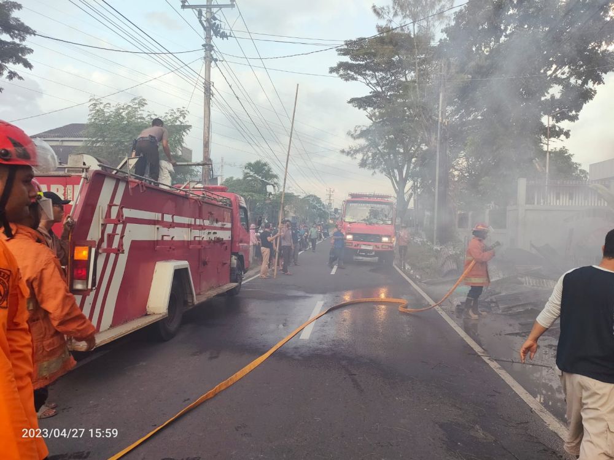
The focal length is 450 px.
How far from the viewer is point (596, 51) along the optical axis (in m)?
14.4

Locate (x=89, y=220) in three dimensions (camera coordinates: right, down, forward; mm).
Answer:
(-2191, -96, 4500)

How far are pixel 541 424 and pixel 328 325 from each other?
4.19 meters

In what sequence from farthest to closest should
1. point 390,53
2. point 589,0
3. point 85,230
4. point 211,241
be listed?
point 390,53 > point 589,0 > point 211,241 > point 85,230

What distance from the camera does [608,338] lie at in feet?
8.21

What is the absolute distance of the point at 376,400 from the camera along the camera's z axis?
431 cm

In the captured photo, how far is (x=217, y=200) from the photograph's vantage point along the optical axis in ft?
27.5

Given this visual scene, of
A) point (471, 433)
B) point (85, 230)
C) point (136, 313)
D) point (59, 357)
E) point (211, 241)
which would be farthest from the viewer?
point (211, 241)

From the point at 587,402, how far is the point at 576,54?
15.4 metres

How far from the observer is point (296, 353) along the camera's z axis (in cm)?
595

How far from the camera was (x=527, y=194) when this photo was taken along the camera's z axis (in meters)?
16.9

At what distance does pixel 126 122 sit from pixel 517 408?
641 inches

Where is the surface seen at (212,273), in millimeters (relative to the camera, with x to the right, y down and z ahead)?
(-1755, 801, 8250)

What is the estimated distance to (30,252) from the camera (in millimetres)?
2031

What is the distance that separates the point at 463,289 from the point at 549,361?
620 centimetres

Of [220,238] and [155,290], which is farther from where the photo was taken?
[220,238]

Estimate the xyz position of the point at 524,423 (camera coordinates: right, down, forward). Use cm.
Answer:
(191, 170, 392)

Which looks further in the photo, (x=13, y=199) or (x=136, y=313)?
(x=136, y=313)

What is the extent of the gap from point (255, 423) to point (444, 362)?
294 cm

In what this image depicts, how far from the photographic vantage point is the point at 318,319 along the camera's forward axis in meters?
8.22

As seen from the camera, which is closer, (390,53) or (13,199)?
(13,199)

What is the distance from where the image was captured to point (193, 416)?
153 inches

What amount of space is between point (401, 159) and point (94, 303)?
33.6 metres
